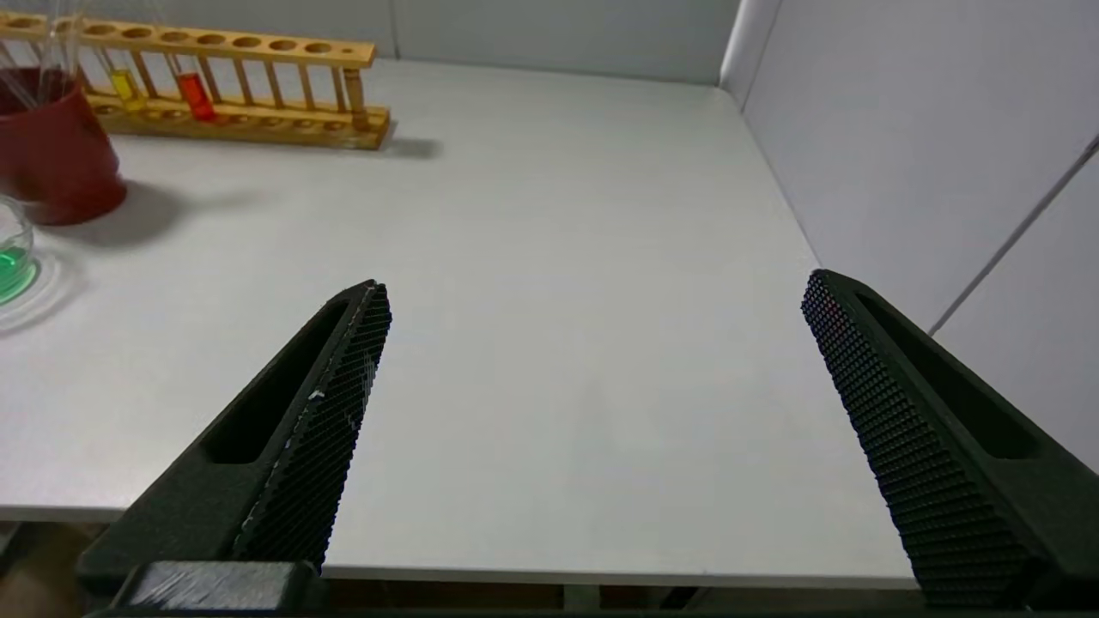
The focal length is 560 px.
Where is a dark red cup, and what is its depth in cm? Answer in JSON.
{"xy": [58, 161], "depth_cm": 38.7}
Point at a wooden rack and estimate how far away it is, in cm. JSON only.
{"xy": [345, 123], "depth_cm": 53.3}
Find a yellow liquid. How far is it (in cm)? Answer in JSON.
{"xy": [124, 84], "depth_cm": 49.4}
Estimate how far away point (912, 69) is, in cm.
36.4
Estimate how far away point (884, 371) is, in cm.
9.4
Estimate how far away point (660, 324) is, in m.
0.396
